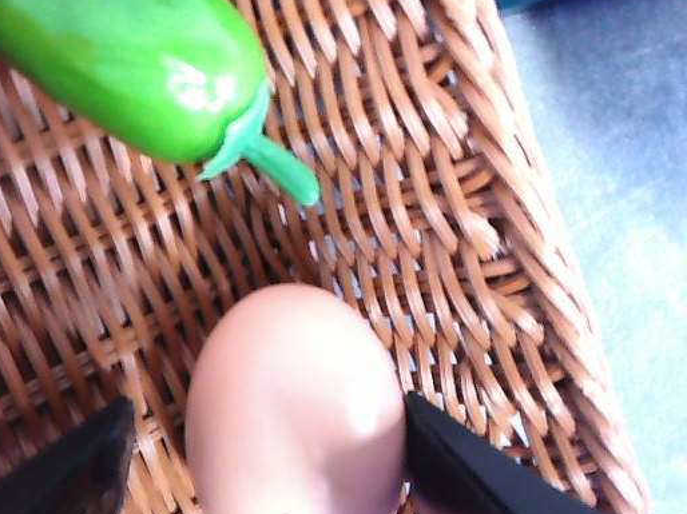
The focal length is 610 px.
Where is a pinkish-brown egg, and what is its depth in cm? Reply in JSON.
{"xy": [296, 417], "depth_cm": 10.2}
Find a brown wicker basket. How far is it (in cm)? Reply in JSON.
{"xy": [50, 271], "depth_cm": 12.3}
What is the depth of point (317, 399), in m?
0.102
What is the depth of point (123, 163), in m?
0.130
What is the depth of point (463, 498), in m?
0.093
